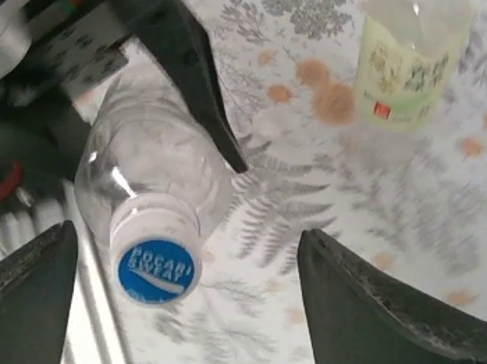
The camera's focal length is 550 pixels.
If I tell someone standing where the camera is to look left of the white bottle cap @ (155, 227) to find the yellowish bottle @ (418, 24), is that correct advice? No
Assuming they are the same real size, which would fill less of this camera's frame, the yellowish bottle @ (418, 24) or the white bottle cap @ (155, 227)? The yellowish bottle
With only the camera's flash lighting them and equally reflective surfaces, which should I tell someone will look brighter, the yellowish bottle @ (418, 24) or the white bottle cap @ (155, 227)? The white bottle cap
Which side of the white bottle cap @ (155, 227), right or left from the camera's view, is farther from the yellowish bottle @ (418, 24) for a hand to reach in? Left
